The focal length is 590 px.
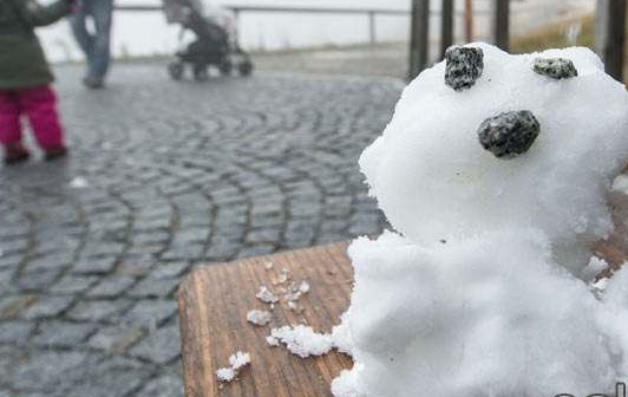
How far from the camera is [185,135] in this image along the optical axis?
5237 millimetres

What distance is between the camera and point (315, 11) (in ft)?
41.8

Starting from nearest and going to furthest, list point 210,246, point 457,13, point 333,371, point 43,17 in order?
point 333,371
point 210,246
point 43,17
point 457,13

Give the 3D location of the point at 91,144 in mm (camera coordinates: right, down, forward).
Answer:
(-1837, -460, 5173)

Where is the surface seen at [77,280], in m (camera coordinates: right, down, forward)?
(-1.05, 0.36, 2.83)

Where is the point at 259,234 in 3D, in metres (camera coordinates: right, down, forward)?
(-0.27, 0.18, 3.10)

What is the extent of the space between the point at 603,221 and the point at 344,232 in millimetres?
2271

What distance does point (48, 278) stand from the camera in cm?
288

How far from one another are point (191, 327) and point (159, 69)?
993 centimetres

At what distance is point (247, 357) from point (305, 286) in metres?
0.25

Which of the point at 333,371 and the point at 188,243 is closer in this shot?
the point at 333,371

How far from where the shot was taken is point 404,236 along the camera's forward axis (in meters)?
0.89

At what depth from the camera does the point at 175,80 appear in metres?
8.72

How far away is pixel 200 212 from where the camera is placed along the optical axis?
347cm

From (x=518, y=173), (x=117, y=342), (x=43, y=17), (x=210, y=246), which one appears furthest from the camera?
(x=43, y=17)

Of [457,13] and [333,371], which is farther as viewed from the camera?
[457,13]

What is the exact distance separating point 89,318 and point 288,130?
9.74 ft

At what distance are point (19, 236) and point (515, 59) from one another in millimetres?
3193

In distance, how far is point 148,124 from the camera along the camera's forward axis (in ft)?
18.9

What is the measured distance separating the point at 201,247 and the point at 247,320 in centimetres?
192

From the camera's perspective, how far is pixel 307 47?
13.5 meters

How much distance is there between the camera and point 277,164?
4.22 meters

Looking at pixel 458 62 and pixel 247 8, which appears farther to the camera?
pixel 247 8
